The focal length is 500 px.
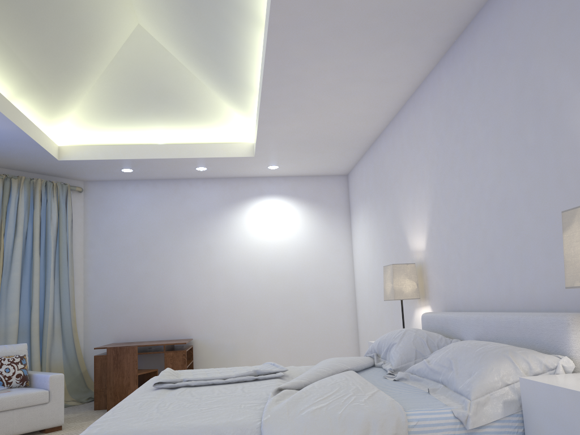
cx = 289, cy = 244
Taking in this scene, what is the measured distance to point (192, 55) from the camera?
4387 mm

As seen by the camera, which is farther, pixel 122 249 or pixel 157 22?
pixel 122 249

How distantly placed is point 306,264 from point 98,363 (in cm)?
255

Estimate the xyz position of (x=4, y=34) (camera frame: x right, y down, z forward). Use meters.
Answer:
(-2.01, -1.48, 3.54)

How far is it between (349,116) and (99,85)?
94.6 inches

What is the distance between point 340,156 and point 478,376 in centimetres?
384

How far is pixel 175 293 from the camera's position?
5.86 m

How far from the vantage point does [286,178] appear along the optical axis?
20.3ft

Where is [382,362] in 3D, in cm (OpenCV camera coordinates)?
(56, 72, 307)

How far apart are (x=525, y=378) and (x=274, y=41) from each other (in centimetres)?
232

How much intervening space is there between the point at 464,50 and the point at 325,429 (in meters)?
2.42

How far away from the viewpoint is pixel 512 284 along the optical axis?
2.60m

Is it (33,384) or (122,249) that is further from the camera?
(122,249)

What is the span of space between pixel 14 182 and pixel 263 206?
2700 mm

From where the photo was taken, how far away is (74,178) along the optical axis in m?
5.79

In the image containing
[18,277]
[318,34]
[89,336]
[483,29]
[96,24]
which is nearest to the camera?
[483,29]

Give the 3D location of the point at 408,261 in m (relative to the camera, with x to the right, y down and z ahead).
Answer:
(0.98, 0.14, 4.16)

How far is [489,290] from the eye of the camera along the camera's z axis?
284 cm

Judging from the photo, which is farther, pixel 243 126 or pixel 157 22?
pixel 243 126

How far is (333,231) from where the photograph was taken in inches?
242

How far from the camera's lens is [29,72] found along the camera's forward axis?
4055 millimetres

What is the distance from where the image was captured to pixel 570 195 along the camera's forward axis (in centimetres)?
213

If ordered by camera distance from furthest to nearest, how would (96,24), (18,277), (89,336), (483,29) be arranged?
(89,336) → (18,277) → (96,24) → (483,29)
